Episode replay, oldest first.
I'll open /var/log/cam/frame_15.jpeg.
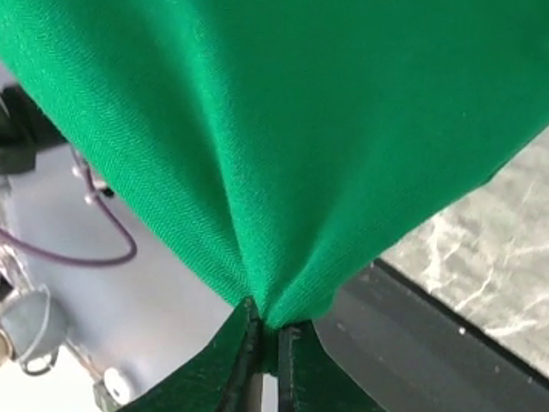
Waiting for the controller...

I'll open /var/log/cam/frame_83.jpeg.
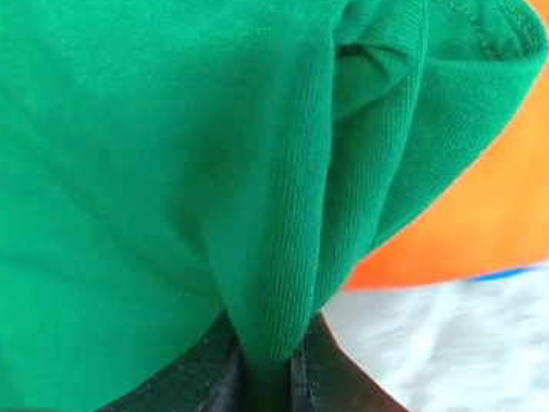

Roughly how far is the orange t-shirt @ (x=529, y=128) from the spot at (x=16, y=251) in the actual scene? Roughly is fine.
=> 10 in
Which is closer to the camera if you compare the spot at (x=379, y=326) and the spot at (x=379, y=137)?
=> the spot at (x=379, y=137)
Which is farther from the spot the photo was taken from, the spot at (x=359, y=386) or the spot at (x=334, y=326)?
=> the spot at (x=334, y=326)
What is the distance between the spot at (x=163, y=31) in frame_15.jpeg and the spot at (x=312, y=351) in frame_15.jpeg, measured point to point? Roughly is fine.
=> 4 in
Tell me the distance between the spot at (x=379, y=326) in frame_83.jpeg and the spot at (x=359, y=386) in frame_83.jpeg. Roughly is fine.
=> 11 in
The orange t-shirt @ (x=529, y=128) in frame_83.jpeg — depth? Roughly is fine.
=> 12 in
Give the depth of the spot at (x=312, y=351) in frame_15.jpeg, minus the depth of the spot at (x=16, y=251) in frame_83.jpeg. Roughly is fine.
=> -2 in
